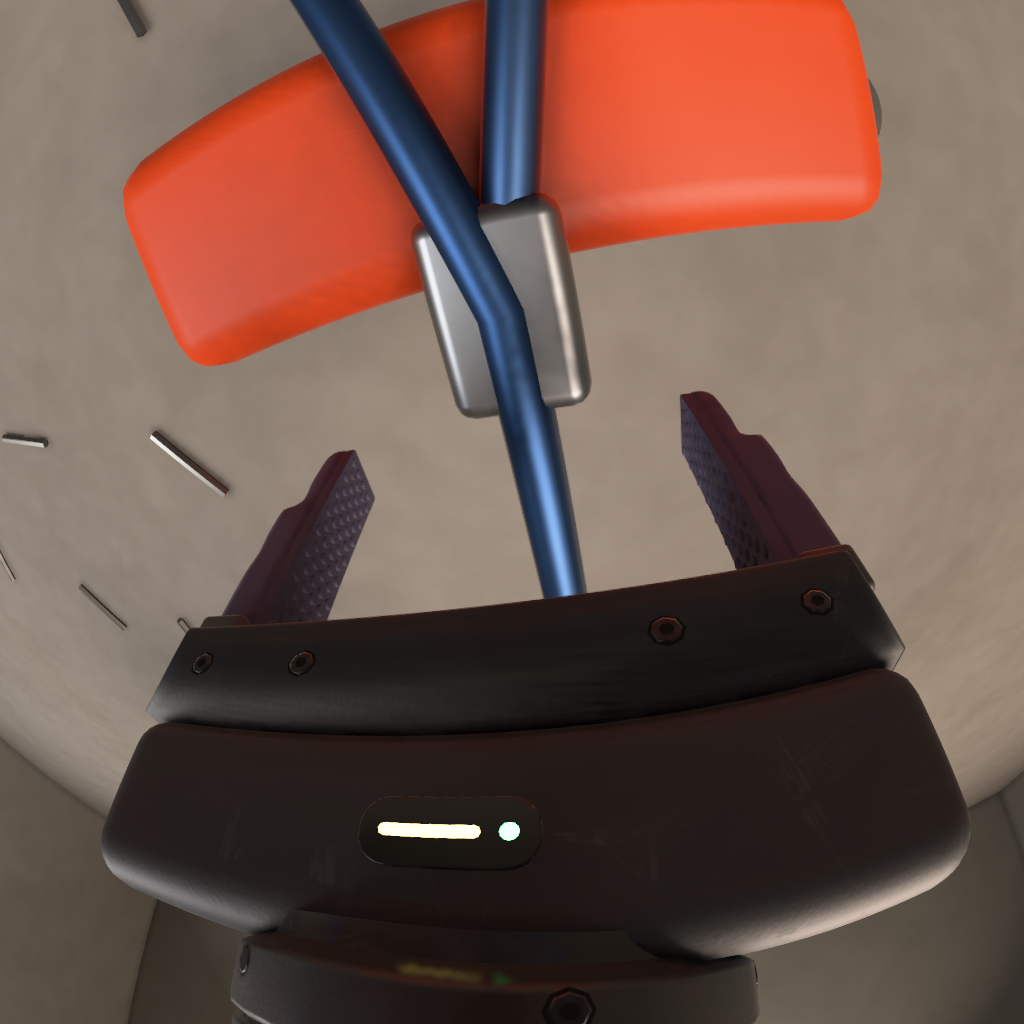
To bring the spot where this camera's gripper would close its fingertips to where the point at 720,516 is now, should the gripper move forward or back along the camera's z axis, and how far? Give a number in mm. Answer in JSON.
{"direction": "back", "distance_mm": 36}

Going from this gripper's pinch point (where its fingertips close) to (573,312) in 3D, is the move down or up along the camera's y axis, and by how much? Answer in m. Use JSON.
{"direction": "up", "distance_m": 0.031}

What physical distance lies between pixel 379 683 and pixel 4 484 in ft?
2.540

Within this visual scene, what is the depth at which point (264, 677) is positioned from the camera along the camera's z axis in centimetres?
6.4

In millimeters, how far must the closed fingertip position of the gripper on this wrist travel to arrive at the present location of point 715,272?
258

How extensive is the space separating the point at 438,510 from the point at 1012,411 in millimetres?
620

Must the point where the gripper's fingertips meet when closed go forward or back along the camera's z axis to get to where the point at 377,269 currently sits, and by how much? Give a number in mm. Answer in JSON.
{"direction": "back", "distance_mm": 20}

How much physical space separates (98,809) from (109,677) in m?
2.193

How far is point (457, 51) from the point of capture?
0.302 feet

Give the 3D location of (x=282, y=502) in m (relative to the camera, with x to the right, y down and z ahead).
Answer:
(-0.215, -0.009, 0.437)

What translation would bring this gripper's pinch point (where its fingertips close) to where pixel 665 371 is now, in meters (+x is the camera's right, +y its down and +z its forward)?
(0.114, -0.086, 0.203)

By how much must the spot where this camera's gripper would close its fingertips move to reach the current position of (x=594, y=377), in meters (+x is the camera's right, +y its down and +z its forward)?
(0.060, -0.080, 0.209)

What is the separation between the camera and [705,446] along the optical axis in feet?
0.389

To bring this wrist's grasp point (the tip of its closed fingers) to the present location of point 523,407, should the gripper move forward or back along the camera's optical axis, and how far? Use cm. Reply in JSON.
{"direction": "back", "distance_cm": 1.9}

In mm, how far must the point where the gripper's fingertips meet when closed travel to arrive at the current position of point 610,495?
284

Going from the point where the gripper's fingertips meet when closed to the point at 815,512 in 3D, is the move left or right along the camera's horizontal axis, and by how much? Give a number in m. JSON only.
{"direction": "right", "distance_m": 0.058}

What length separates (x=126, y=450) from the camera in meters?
0.403

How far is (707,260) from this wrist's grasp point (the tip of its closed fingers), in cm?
25.5

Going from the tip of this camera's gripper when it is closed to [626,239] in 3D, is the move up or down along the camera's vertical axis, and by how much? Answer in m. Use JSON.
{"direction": "up", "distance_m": 0.062}

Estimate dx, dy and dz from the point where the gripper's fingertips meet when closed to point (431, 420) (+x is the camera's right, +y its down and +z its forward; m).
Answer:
(-0.065, -0.052, 0.234)
